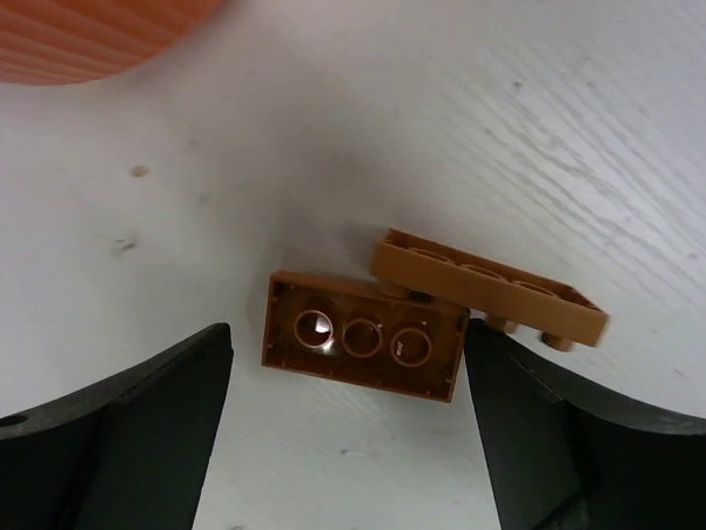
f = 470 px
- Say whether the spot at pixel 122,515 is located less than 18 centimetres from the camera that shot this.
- yep
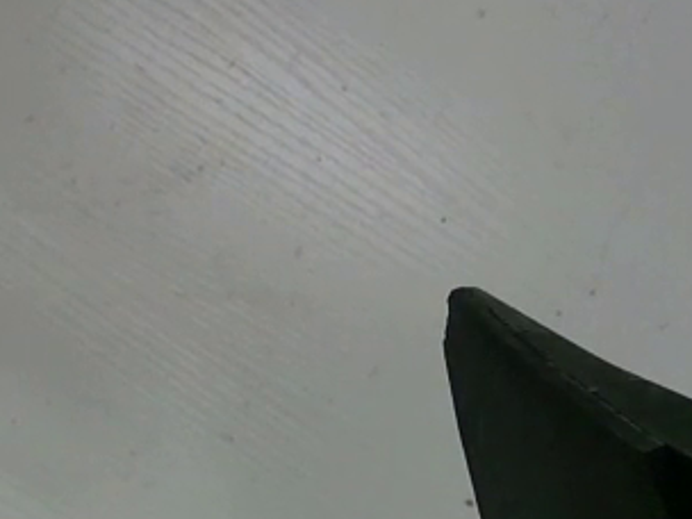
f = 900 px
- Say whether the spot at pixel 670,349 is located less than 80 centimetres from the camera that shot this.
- yep
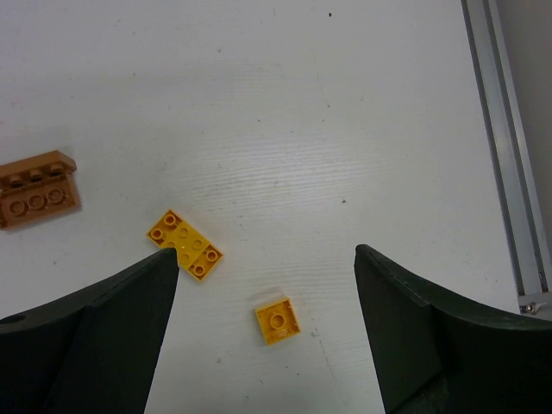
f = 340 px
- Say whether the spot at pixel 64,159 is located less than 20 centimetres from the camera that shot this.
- nope
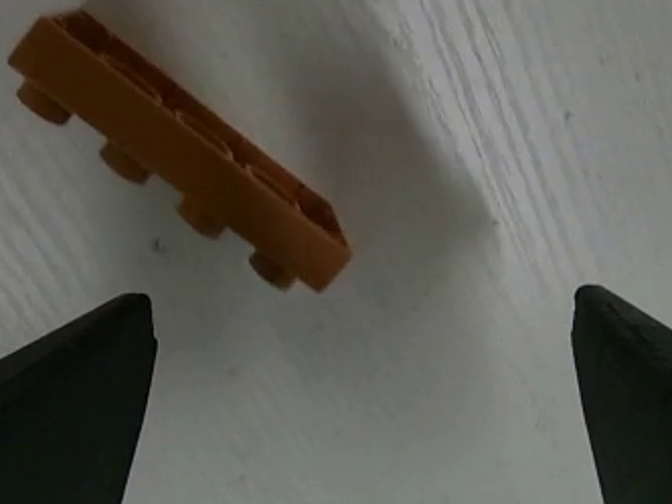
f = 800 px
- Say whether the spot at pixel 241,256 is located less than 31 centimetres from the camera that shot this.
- yep
